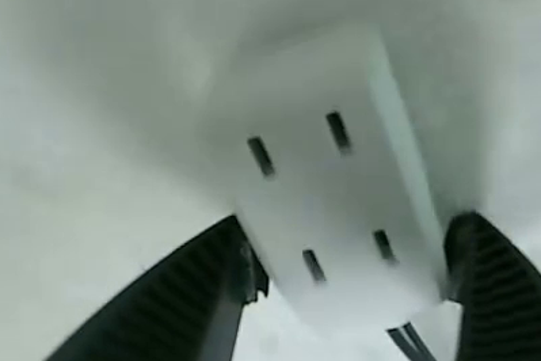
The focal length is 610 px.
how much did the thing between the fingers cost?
i can't tell its price from a photo.
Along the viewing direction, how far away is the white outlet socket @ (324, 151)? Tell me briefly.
Maybe 10.0 centimeters.
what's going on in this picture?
two black ridged gripper fingers are on either side of a white power outlet block with dark slots, against a pale background.
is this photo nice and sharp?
no, it looks rather soft and blurry.
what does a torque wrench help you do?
it lets you tighten a bolt or nut to a specific torque.
